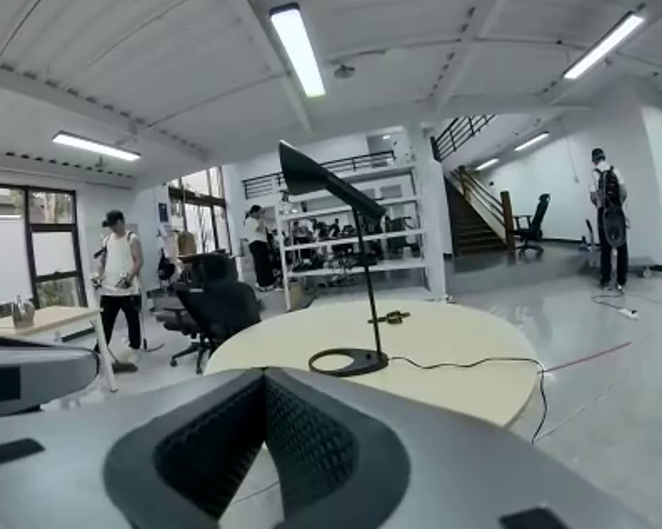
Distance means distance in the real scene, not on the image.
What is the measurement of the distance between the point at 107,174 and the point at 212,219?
2643 mm

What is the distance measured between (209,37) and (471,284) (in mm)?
4850

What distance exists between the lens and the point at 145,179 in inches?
163.47

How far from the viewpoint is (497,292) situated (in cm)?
364.6

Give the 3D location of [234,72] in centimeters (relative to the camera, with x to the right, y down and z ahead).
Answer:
(-91.1, -201.1, 206.9)

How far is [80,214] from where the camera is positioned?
308.2 cm

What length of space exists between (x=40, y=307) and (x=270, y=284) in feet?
13.706

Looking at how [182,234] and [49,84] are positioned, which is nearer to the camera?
[49,84]

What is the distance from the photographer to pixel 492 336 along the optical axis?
787mm

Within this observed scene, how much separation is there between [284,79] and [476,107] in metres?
3.208

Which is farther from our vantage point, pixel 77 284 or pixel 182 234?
pixel 182 234

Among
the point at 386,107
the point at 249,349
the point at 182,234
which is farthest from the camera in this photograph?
the point at 182,234

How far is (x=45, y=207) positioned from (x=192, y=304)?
4.371 m

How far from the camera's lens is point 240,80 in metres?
2.250

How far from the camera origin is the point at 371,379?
63.8cm

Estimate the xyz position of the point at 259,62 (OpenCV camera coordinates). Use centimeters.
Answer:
(-62.1, -204.0, 202.4)

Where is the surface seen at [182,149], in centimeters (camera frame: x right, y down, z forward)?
(-229.2, -184.1, 328.8)

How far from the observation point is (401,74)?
278.0 centimetres

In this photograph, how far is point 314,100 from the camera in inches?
122.14

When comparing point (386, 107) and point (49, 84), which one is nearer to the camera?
point (49, 84)

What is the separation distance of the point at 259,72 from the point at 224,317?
2.530m

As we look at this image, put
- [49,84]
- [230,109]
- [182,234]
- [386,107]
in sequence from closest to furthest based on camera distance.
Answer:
[49,84] < [230,109] < [386,107] < [182,234]

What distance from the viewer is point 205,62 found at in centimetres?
177.1
